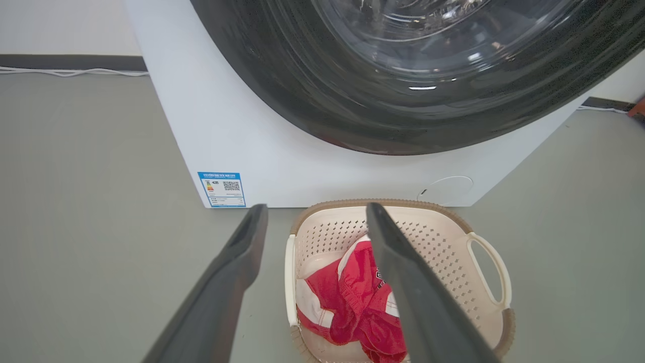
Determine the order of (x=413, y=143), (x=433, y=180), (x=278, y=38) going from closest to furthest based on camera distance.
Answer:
(x=278, y=38)
(x=413, y=143)
(x=433, y=180)

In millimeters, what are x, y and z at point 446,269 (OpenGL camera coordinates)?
(221, -140, -434)

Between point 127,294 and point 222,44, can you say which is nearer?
point 222,44

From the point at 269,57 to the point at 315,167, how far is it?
218 mm

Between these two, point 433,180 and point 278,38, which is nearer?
point 278,38

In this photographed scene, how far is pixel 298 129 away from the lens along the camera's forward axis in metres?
0.383

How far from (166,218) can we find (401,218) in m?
0.471

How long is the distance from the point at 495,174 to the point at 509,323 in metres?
0.307

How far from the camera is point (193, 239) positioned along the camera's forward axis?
1.583ft

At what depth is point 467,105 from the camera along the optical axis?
32.8cm

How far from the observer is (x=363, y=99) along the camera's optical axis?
1.053 feet

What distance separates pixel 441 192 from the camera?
0.556 meters

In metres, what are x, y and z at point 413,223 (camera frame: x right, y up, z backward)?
(0.168, -0.058, -0.450)

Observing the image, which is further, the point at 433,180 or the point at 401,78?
the point at 433,180

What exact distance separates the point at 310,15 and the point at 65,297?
1.877ft

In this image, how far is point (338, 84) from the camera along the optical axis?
30.8cm

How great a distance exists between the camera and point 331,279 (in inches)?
17.09

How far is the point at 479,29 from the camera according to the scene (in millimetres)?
302

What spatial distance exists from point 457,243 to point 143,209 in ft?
2.024

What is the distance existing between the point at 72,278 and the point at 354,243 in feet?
1.659

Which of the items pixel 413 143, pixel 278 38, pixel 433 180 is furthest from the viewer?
pixel 433 180

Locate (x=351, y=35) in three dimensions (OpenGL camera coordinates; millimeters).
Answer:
(34, 183, -285)

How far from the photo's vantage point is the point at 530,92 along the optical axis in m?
0.306
